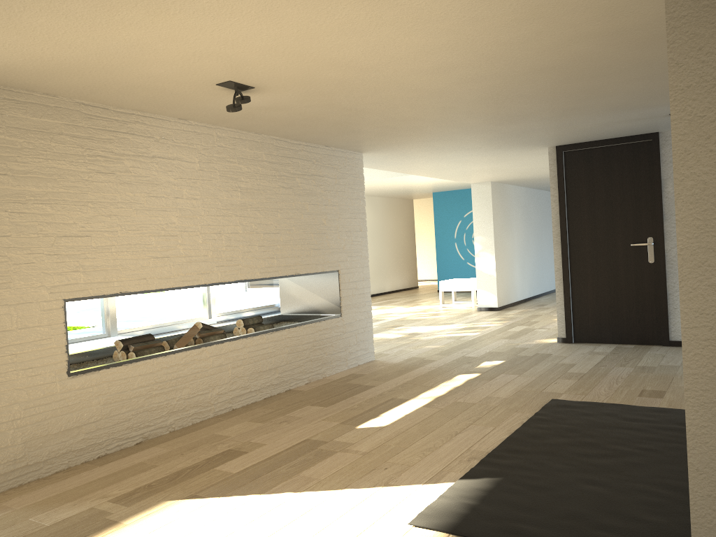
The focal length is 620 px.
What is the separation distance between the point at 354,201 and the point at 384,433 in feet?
8.63

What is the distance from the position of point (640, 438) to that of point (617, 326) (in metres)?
2.97

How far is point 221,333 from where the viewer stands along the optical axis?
15.0 ft

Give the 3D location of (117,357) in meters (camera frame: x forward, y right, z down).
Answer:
(4.00, -1.56, 0.63)

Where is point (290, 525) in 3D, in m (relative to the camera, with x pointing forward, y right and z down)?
(2.40, -0.26, 1.03)

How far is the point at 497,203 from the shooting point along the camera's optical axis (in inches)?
374

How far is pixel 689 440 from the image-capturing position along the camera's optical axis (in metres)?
1.23

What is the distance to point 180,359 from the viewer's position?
12.8 feet

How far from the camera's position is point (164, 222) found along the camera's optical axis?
3.83m

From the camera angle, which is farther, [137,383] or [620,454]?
[137,383]

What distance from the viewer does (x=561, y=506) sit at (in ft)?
7.87

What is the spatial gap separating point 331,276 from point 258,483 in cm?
275

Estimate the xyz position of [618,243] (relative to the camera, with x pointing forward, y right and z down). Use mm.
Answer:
(5876, 2468, -160)

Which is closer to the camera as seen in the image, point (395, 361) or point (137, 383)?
point (137, 383)

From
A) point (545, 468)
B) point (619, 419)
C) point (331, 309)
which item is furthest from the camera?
point (331, 309)

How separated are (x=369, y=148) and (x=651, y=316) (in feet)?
9.95

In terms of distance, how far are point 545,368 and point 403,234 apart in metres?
9.93

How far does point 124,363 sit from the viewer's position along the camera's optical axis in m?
3.56

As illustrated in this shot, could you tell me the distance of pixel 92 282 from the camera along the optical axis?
3.40 metres

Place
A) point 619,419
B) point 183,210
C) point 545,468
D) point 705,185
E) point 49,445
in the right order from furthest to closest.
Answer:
point 183,210 > point 619,419 > point 49,445 > point 545,468 > point 705,185

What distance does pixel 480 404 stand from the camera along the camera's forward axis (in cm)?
403

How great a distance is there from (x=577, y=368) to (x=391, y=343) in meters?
2.31

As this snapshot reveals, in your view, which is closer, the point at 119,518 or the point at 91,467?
the point at 119,518
